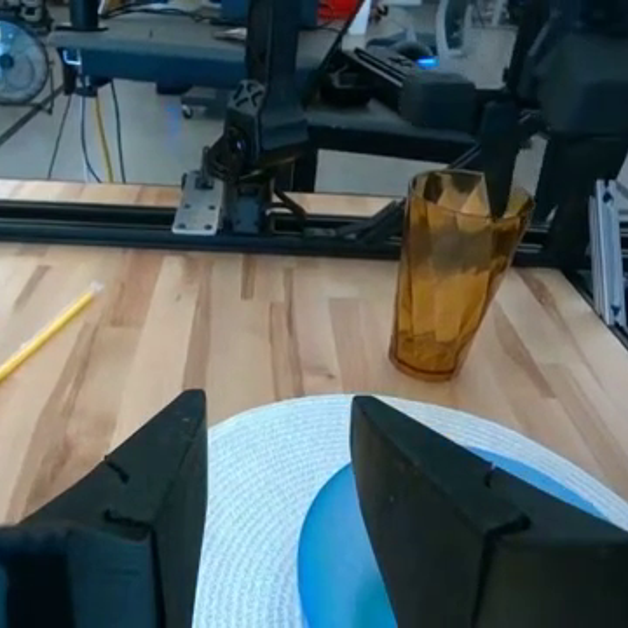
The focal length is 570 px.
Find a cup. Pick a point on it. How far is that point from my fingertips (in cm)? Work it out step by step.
Where the fingertips would meet: at (287, 417), depth ≈ 11.0 cm
Cup: at (461, 241), depth ≈ 40.1 cm
Ahead = object depth - fingertip depth = 40.1 - 11.0 = 29.1 cm
Right of the fingertips ≈ 15.1 cm
Down from the fingertips ≈ -7.4 cm
Straight-line distance = √(ahead² + right² + down²) = √(29.1² + 15.1² + (-7.4)²) = 33.6 cm
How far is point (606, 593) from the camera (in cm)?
4.4
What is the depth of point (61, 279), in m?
0.582
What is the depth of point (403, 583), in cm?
8.2
